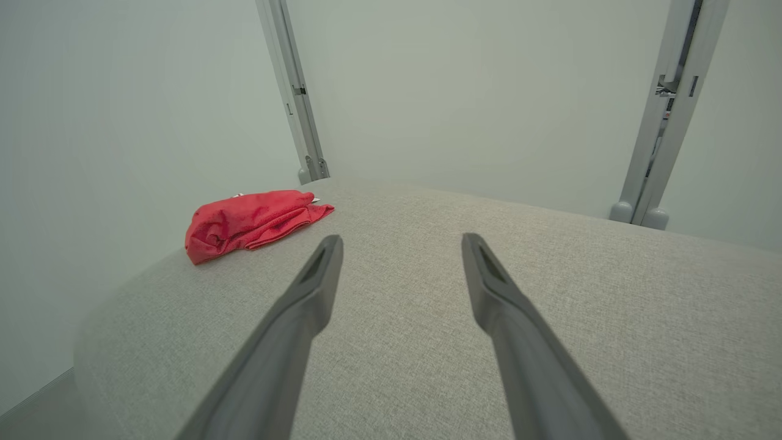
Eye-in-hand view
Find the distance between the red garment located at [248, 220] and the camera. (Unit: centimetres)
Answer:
It's roughly 42.2 cm from the lens.
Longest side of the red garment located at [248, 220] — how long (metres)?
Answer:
Roughly 0.180 m.
